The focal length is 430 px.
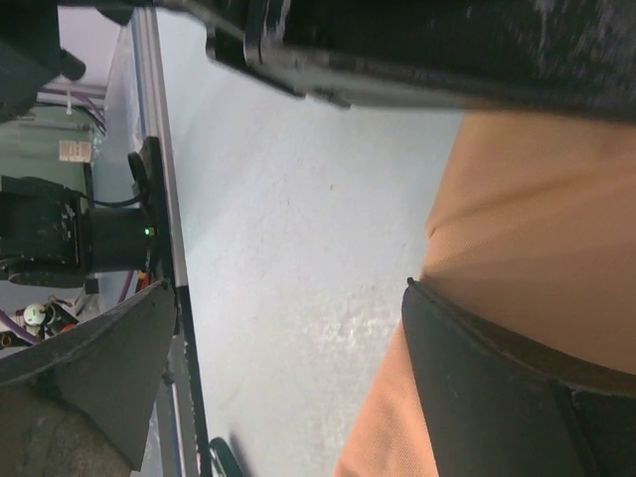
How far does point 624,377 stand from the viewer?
7.5 centimetres

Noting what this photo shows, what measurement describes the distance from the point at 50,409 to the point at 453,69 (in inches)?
3.85

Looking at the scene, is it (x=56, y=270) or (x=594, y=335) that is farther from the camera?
(x=56, y=270)

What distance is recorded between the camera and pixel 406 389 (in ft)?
0.491

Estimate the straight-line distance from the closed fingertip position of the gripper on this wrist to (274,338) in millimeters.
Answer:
101

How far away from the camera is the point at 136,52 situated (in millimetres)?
475

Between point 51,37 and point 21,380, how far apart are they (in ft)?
0.494

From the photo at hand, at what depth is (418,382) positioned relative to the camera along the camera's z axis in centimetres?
13.3

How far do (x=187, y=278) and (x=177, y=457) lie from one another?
0.593 ft

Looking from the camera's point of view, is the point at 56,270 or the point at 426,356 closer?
the point at 426,356

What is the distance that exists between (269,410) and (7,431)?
0.207 meters

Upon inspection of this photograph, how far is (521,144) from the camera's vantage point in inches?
4.70

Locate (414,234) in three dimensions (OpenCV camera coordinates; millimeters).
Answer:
(34, -2, 153)

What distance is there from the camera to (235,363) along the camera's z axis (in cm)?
28.8

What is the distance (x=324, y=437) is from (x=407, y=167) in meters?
0.134

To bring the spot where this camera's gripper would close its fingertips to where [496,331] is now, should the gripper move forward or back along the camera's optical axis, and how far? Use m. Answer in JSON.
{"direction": "back", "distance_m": 0.048}

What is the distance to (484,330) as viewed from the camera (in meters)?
0.100

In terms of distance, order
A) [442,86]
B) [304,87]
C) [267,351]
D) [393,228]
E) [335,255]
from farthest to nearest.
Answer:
[267,351]
[335,255]
[393,228]
[304,87]
[442,86]

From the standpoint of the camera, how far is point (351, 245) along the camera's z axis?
18.2 centimetres

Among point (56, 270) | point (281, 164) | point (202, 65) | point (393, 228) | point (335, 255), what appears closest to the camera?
point (393, 228)

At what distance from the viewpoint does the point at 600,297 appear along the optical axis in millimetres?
105

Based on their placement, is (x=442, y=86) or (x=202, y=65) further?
(x=202, y=65)

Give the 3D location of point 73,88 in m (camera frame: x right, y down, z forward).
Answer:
(-0.382, -0.233, 0.642)

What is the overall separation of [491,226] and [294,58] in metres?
0.076

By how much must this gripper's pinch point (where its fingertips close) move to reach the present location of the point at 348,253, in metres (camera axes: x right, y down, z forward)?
(0.023, -0.010, 0.034)

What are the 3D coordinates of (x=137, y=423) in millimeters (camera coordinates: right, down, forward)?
(-47, 48, 108)

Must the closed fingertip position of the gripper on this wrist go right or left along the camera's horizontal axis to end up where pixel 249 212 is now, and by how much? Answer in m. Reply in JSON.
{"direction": "left", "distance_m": 0.031}
